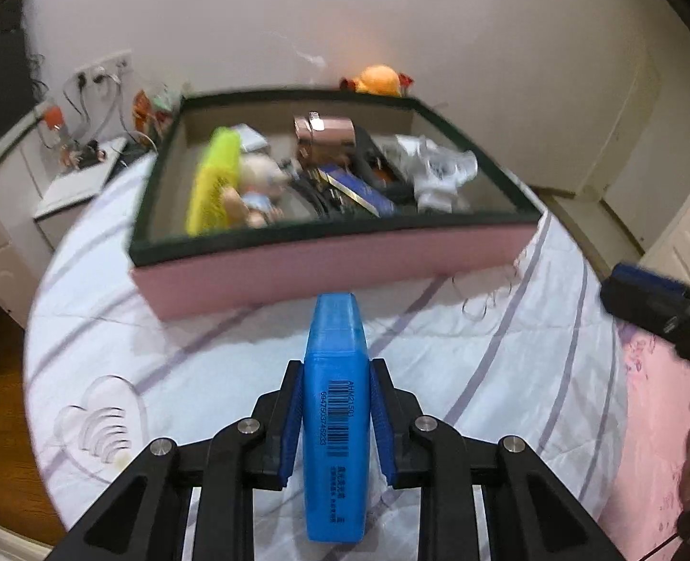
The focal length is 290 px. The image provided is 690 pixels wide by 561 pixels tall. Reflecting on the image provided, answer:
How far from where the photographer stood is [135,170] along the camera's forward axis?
235 mm

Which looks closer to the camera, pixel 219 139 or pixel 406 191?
pixel 219 139

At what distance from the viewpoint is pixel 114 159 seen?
703 millimetres

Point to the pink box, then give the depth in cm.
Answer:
(331, 270), 16.3 cm

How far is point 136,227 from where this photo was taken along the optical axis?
0.412ft

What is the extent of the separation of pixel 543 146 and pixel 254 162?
2.205 m

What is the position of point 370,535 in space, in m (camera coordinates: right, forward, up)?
(0.013, 0.098, -0.118)

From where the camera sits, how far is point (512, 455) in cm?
5.9

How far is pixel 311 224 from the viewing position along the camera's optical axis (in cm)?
13.5

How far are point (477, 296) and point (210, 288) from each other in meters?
0.179

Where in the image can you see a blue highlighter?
(336, 409)

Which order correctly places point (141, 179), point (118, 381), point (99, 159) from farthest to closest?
point (99, 159)
point (141, 179)
point (118, 381)

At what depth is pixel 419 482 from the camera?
63 mm

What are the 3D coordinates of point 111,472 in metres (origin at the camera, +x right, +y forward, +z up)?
(-0.116, 0.087, -0.095)

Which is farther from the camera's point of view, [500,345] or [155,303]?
[500,345]

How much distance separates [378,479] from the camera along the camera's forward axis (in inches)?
4.64

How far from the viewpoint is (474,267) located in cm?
21.8

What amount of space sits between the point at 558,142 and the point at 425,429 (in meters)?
2.421

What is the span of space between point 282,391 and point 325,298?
60mm
